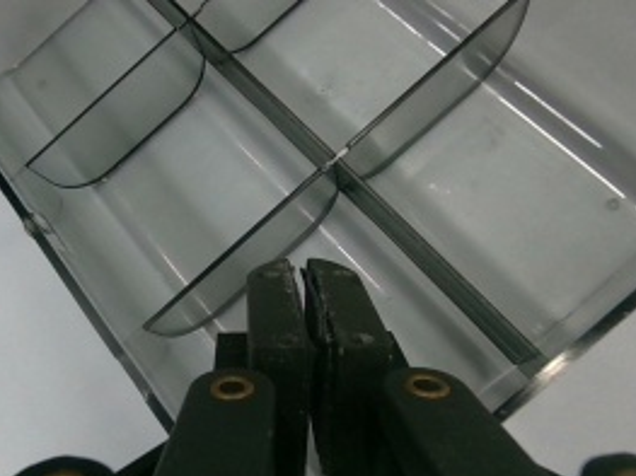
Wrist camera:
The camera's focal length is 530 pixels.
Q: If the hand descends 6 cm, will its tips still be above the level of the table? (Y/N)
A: N
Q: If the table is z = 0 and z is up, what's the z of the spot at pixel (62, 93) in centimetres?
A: Its height is 0.0 cm.
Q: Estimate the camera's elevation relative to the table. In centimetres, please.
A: It's 13.6 cm up.
